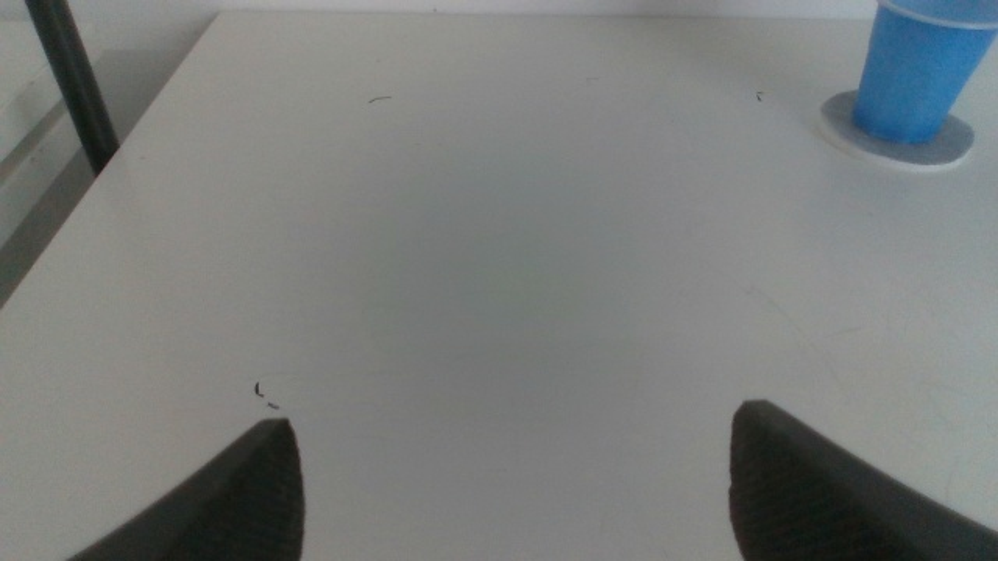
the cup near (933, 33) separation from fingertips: 371 mm.
